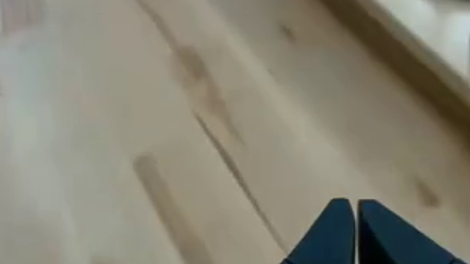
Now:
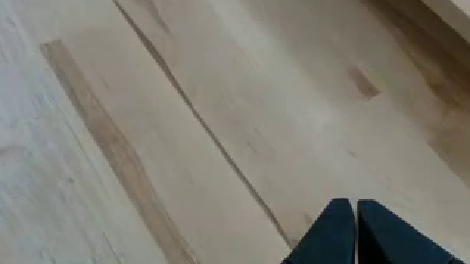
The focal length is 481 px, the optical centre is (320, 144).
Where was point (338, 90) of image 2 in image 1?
[400, 200]
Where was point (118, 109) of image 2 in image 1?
[199, 223]
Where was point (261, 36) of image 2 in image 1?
[327, 145]
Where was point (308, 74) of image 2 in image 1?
[372, 184]
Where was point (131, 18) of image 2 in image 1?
[210, 131]
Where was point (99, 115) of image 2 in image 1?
[183, 229]
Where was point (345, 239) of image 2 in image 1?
on the gripper
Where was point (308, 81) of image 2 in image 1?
[372, 192]
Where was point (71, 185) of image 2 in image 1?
out of view
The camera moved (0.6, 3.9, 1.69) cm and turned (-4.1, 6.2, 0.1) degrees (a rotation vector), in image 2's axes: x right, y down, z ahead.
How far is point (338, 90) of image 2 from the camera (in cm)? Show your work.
In image 1: (400, 200)
Lens distortion: small
With the camera's turn undone = (400, 200) rotated by (4.1, -6.2, -0.1) degrees = (347, 165)
Disparity in y = 165 − 90 = 75 px
Pixels from centre = 165 − 144 = 21 px
Depth = (focal length × move down − pixels from centre × move ahead) ÷ disparity = (481 × 3.9 − 21 × 1.69) ÷ 75 = (1875.9 − 35.49) ÷ 75 = 1840.41 ÷ 75 = 24.5 cm
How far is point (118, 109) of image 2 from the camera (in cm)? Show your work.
In image 1: (199, 223)
Lens distortion: small
With the camera's turn undone = (199, 223) rotated by (4.1, -6.2, -0.1) degrees = (143, 190)
Disparity in y = 190 − 109 = 81 px
Pixels from centre = 190 − 144 = 46 px
Depth = (focal length × move down − pixels from centre × move ahead) ÷ disparity = (481 × 3.9 − 46 × 1.69) ÷ 81 = (1875.9 − 77.74) ÷ 81 = 1798.16 ÷ 81 = 22.2 cm
